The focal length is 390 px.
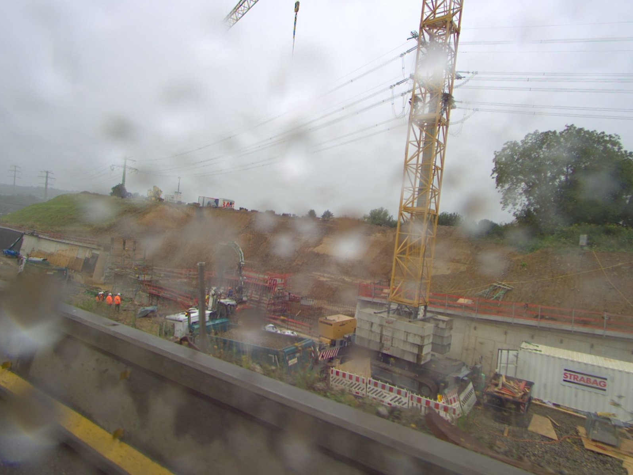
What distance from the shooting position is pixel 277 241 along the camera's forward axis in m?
2.99

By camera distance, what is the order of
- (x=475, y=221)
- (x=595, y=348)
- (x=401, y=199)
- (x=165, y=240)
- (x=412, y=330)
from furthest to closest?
(x=475, y=221) > (x=595, y=348) > (x=401, y=199) > (x=412, y=330) > (x=165, y=240)

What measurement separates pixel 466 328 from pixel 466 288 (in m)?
5.55

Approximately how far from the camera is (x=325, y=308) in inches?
1826

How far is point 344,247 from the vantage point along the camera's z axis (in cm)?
6570

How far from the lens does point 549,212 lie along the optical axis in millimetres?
49537

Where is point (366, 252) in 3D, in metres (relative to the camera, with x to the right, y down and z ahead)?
(7.94, 2.37, 62.83)

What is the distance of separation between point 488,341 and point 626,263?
14909mm

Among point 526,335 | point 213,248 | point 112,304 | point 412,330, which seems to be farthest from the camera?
point 112,304

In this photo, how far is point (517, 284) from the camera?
34.4 meters

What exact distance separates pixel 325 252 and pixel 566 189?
34.9 metres

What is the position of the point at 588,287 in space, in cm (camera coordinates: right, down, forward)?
(2207, 394, 3223)

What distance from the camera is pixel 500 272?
36.5 m

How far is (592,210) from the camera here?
44.5 meters

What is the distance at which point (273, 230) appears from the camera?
9.82ft

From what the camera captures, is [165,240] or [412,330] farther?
[412,330]

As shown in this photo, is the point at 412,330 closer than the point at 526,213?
Yes

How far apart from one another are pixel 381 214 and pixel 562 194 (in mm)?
33334

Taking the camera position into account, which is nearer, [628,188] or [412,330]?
[412,330]

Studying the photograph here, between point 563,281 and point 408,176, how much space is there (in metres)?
20.3

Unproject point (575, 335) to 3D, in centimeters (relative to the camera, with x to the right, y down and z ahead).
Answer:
(1767, 650, 2708)

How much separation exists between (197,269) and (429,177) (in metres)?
20.2

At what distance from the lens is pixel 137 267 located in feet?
8.24
